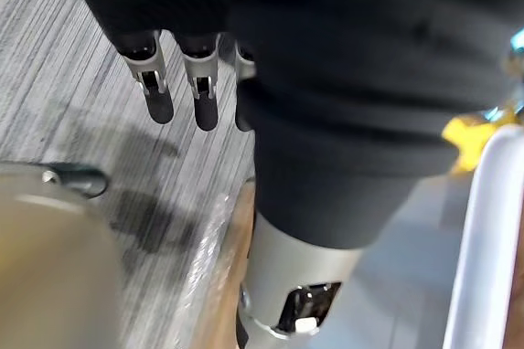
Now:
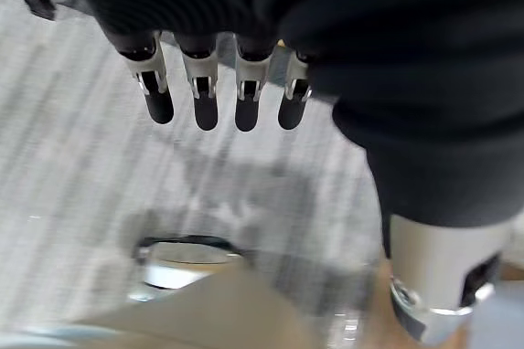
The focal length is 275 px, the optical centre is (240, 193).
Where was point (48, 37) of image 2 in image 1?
out of view
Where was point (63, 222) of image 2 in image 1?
out of view
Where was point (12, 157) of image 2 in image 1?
out of view
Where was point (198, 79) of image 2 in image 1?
on the gripper
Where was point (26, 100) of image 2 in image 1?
out of view
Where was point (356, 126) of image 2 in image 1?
on the gripper
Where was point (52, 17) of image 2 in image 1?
out of view
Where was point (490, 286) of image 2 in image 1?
moved
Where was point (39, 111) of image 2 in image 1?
out of view
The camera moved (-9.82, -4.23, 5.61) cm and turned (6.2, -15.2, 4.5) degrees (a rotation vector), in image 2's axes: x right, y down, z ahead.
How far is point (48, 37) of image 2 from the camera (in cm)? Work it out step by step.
Same point in image 1: out of view, so can't triangulate
Estimated depth ≈ 54.4 cm
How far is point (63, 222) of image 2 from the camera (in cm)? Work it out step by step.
Same point in image 1: out of view, so can't triangulate
Estimated depth ≈ 48.6 cm
